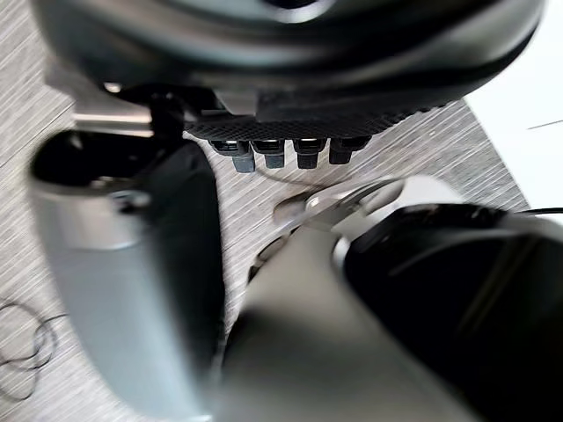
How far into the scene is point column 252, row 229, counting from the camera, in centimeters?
That's 61.8 cm.
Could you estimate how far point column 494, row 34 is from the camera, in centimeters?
That's 4.4 cm.
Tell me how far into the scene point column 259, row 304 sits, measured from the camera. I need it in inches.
About 3.5 in from the camera.
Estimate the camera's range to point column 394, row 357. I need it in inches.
That's 2.5 in.
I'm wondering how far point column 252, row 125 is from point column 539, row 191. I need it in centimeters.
The distance is about 63.0 cm.
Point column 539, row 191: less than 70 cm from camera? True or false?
True
